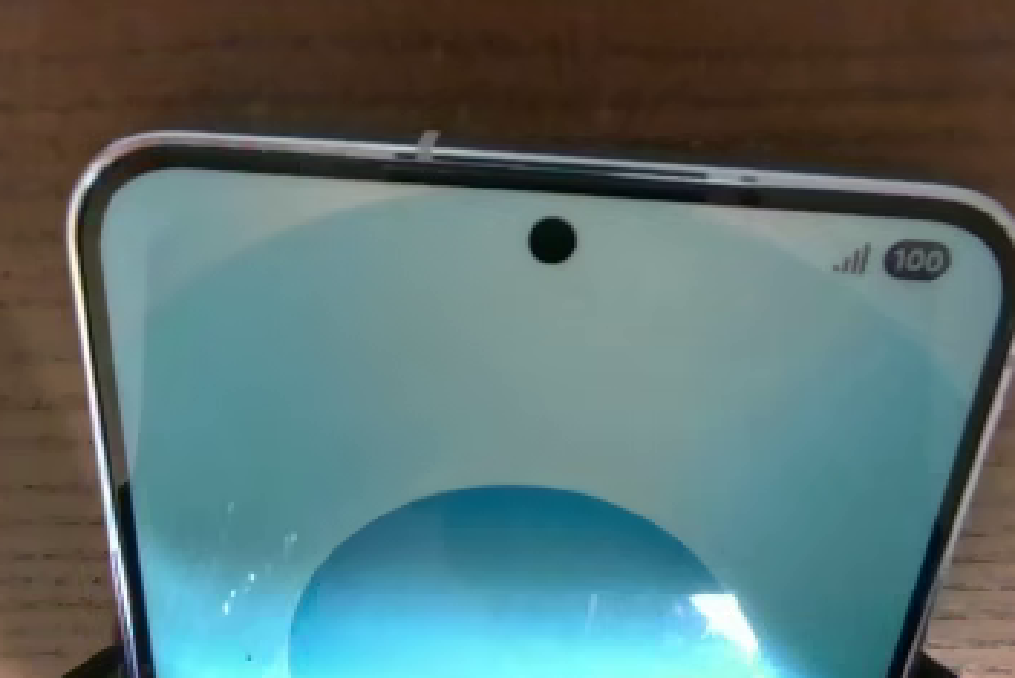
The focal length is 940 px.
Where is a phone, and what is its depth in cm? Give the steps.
Position in the image: (546, 408)
Opposite edges: (108, 513), (958, 513)
Size in the image = 958 - 108 = 850 px
Actual size ≈ 6.8 cm
Depth = focal length · actual size / size in the image = 940 · 6.8 / 850 = 7.5 cm
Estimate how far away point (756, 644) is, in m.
0.080
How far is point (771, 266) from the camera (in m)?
0.065
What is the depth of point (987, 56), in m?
0.066
